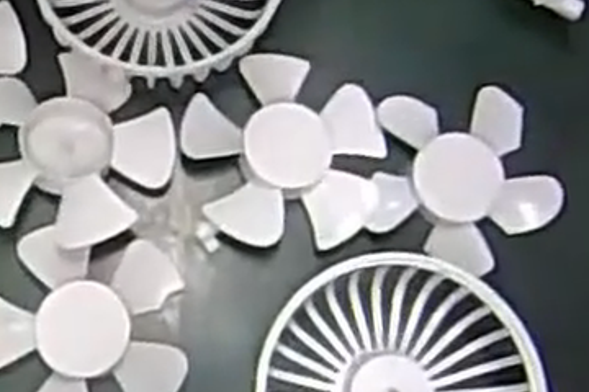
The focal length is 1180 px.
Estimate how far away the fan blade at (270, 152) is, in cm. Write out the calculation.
Edges: (180, 148), (386, 148)
Real span ~ 7.4 cm
Span in pixels = 386 - 180 = 206 px
Depth = focal length * real span / span in pixels = 1180 * 7.4 / 206 = 42.4 cm
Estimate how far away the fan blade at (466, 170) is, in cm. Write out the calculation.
Edges: (377, 186), (562, 186)
Real span ~ 6.6 cm
Span in pixels = 562 - 377 = 185 px
Depth = focal length * real span / span in pixels = 1180 * 6.6 / 185 = 42.1 cm
